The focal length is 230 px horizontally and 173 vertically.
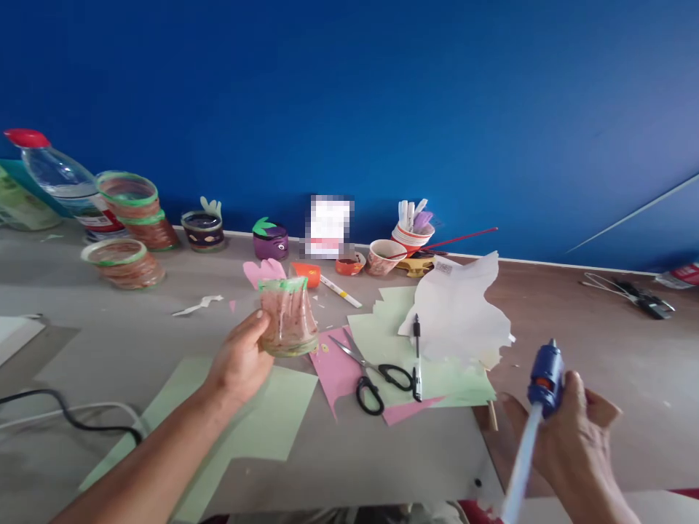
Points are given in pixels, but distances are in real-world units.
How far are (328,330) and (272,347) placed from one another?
0.127 metres

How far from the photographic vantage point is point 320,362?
32.3 centimetres

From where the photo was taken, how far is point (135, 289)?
35.8 cm

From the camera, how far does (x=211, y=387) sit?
0.214 metres

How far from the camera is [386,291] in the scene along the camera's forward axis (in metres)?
0.452

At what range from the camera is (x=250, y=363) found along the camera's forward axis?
232 mm

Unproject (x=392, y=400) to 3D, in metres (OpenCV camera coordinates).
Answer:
(0.055, 0.238, 0.301)

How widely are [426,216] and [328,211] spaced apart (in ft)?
0.619

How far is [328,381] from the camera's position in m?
0.305

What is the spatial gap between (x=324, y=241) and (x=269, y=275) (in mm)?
184

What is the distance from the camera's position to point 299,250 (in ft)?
1.522

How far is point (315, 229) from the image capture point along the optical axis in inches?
17.98

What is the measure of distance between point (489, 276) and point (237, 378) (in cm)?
47.0

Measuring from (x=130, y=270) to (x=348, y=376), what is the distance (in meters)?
0.358

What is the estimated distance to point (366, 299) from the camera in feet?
1.403

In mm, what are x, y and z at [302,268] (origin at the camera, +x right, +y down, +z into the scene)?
(-81, 14, 394)

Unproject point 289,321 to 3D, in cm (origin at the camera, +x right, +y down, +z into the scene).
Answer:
(-6.7, 8.8, 25.8)
